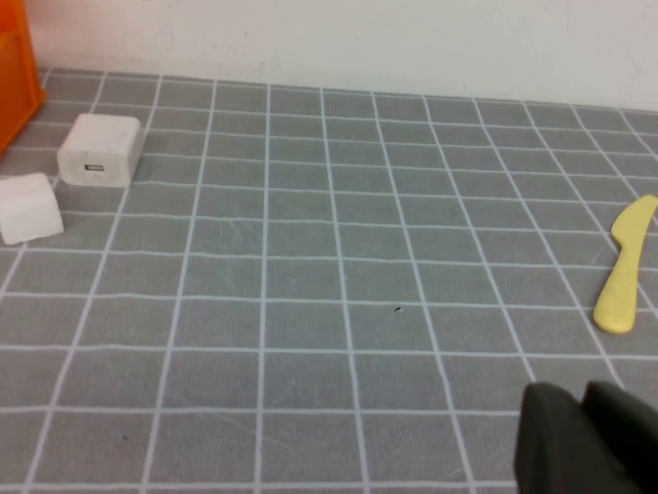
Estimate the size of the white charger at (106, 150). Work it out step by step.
Physical size ≈ 5.4 cm
Edge pixels: (61, 147), (140, 153)
Size in pixels = √((140 − 61)² + (153 − 147)²) = 79 px
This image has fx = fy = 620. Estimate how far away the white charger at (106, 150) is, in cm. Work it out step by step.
Distance from the camera = focal length × physical size / size in pixels = 620 × 5.4 / 79 = 42.4 cm
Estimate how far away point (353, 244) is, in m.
0.427
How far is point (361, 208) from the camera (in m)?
0.460
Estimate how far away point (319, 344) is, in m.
0.354
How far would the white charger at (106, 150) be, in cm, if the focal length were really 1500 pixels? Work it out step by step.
Distance from the camera = focal length × physical size / size in pixels = 1500 × 5.4 / 79 = 102.5 cm
